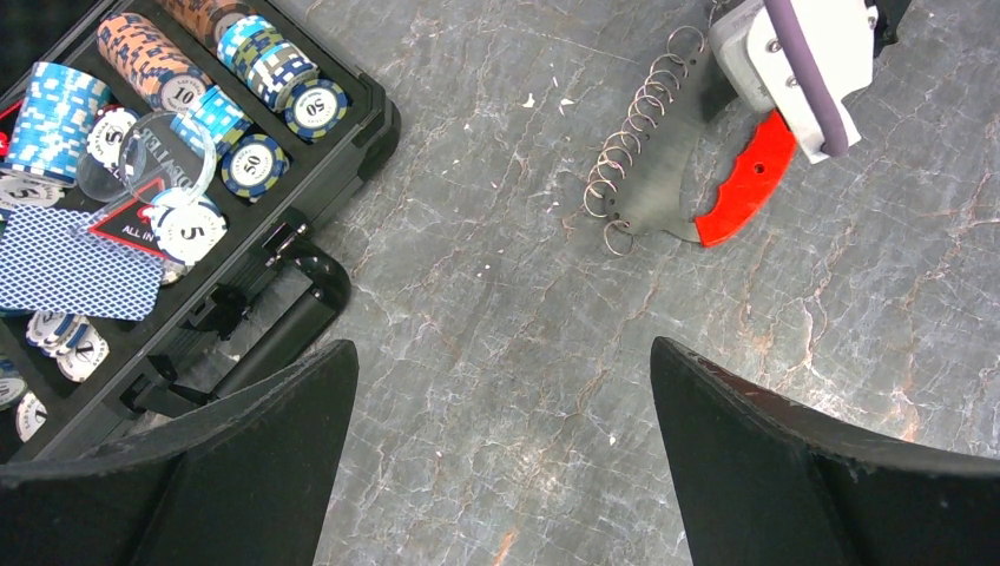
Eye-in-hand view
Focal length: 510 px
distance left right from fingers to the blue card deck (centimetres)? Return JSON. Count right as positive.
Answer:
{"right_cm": -25.6}
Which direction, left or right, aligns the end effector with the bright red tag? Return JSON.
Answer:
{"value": "right"}
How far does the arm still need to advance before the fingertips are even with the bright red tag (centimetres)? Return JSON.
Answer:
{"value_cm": 16.8}
